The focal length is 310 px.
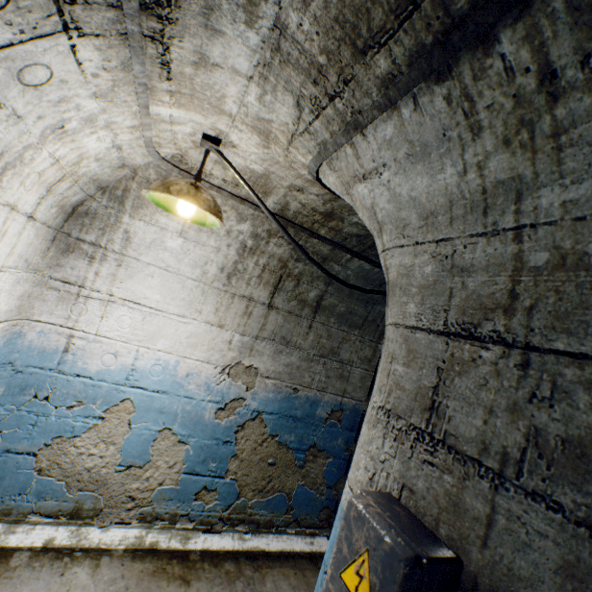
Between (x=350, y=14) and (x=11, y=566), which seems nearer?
(x=350, y=14)

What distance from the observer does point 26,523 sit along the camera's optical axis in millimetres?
2280

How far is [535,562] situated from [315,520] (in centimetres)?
318

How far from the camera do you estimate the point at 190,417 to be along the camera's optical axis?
2.73 meters

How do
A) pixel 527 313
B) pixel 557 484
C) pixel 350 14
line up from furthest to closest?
pixel 350 14
pixel 527 313
pixel 557 484

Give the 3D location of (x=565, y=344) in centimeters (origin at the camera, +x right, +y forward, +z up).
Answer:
(63, 72, -11)

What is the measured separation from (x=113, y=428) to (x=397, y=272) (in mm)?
2554

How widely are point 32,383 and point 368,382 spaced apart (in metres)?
3.04

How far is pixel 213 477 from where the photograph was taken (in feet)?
9.26

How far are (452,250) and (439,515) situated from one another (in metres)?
0.80

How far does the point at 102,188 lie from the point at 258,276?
136 cm

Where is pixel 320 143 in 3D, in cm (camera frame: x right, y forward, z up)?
(11, 144, 71)

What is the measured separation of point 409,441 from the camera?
40.4 inches

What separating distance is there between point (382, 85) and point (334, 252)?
183 cm

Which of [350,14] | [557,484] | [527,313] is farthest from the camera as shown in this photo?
[350,14]

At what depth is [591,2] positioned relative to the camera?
0.59m

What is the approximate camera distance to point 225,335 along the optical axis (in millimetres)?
2832

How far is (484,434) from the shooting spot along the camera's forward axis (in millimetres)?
825

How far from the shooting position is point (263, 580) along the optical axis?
2.62 metres

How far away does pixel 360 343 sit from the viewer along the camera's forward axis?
3391mm

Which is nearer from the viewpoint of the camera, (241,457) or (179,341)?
(179,341)

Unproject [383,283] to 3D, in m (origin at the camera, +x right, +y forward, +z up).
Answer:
(0.90, 3.14, 0.13)
